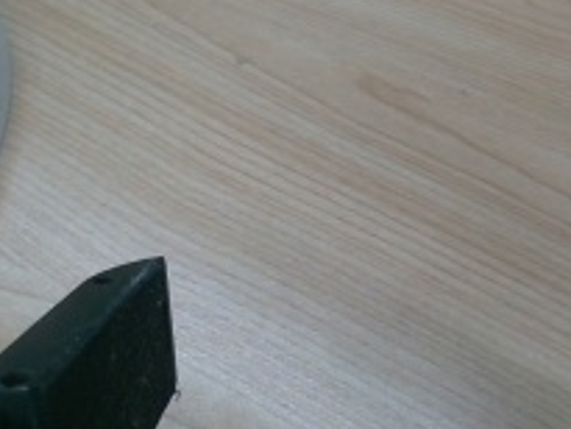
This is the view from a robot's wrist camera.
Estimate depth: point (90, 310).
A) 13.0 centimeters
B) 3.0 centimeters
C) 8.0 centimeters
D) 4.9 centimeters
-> C
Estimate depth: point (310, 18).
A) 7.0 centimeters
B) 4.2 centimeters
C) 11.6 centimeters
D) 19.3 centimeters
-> D
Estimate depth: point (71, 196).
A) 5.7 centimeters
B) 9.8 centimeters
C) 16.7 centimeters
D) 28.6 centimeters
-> C
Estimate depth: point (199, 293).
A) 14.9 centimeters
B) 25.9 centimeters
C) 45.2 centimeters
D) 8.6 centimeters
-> A
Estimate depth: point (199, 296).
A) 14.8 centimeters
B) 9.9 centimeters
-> A
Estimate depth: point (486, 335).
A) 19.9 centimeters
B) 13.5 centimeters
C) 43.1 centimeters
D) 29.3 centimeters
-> B
